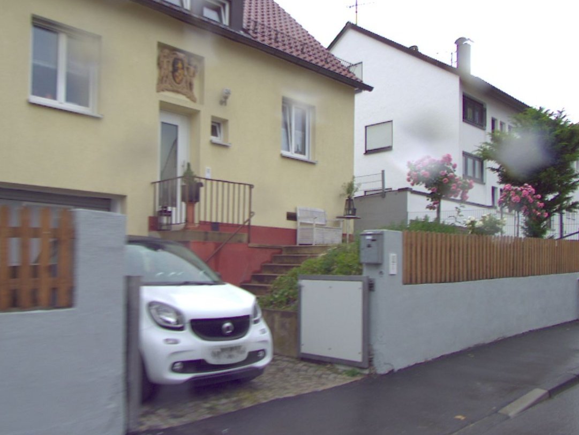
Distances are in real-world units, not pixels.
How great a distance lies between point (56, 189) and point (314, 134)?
673 cm

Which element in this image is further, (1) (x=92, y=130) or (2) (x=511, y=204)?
(2) (x=511, y=204)

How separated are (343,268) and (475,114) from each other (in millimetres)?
16079

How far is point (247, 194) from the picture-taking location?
11409mm

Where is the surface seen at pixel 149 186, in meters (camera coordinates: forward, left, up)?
(9.49, 2.55, 0.54)

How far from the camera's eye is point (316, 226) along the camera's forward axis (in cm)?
1216

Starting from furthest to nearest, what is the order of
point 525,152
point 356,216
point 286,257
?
point 356,216 > point 525,152 > point 286,257

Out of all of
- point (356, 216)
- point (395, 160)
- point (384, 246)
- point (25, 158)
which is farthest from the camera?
point (395, 160)

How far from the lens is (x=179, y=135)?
1052 centimetres

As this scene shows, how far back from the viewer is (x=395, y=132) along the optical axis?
22.4m

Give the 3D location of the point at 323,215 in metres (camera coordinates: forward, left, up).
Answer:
(13.13, -0.79, 0.03)

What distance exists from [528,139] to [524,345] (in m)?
4.59

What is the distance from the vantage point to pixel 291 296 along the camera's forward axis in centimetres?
763

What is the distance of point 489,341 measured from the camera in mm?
8403

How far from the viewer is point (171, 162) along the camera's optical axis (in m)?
10.3

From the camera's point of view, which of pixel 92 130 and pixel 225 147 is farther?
pixel 225 147

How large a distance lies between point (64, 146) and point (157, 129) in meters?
2.12

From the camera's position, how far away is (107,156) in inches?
350

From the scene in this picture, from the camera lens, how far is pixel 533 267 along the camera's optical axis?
33.0ft

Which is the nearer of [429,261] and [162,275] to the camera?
[162,275]

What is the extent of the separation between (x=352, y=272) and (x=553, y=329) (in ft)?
17.2

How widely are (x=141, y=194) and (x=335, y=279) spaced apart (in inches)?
169

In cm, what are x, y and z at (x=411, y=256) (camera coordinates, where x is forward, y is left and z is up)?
(708, -153, -49)
